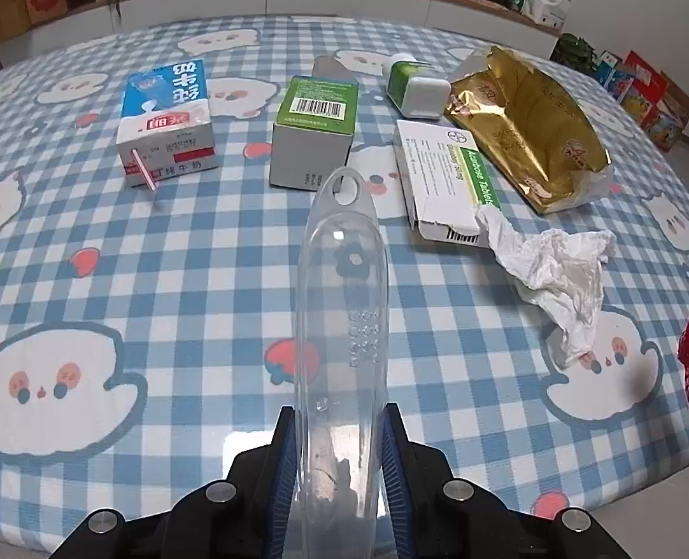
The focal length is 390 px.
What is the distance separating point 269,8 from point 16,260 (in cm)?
132.3

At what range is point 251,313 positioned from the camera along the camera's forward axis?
7.79 inches

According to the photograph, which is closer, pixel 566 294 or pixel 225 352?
pixel 225 352

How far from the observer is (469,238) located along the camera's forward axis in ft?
0.74

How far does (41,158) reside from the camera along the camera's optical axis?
0.844ft

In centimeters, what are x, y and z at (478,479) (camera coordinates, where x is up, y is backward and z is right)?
(-9.4, -16.2, 6.5)

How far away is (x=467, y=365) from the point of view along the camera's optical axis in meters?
0.20

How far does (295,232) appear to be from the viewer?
232 mm

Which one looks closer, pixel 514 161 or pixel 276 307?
pixel 276 307

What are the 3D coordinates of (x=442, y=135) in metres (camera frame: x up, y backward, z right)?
(0.109, -0.275, 0.073)

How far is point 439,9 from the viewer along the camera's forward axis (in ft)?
3.81

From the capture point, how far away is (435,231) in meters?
0.22

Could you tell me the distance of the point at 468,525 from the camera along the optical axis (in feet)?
0.20

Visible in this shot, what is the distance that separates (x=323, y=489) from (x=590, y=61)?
201.5 cm

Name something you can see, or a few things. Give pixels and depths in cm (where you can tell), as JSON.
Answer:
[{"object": "long clear plastic case", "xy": [341, 367]}, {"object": "crumpled white tissue", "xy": [558, 272], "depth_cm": 21.4}, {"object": "gold foil bag", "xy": [529, 126], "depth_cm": 29.9}, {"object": "table", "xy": [188, 304], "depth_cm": 19.7}, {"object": "blue milk carton", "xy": [166, 123], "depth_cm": 22.2}]

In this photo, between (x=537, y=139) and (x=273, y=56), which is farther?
(x=273, y=56)

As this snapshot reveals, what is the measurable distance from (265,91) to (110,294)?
0.23 m

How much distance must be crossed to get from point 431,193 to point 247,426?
0.553ft
